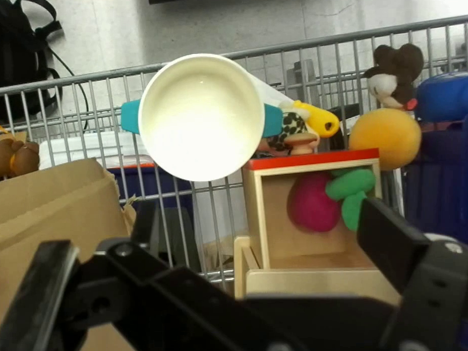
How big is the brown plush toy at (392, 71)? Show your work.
Physical size ≈ 6.0 cm
Endpoints: (386, 107), (397, 49)
Apparent size = √((397 − 386)² + (107 − 49)²) = 59 px
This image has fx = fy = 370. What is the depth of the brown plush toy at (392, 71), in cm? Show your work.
Depth = focal length × physical size ÷ apparent size = 370 × 6.0 ÷ 59 = 37.6 cm
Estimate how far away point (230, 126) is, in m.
0.391
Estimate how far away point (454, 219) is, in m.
0.320
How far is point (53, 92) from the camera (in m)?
1.136
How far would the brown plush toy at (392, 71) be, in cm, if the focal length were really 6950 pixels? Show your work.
Depth = focal length × physical size ÷ apparent size = 6950 × 6.0 ÷ 59 = 706.8 cm
